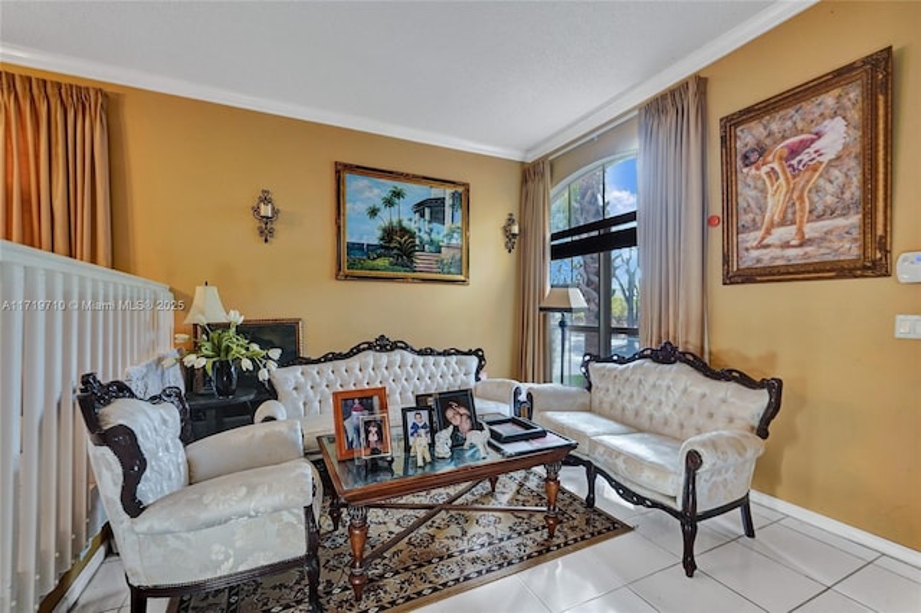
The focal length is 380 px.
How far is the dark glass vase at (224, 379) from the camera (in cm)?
300.2
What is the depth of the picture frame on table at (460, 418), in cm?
218.8
